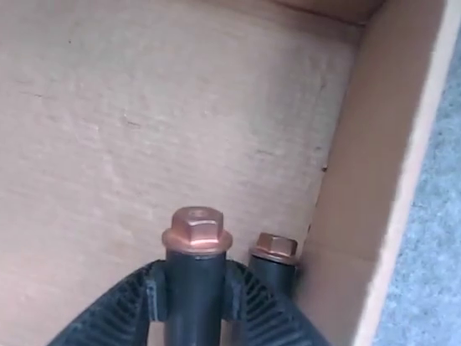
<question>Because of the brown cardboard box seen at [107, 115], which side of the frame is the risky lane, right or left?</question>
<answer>Left.</answer>
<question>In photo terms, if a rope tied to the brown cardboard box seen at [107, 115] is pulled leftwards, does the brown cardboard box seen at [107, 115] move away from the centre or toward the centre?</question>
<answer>Away from the centre.</answer>
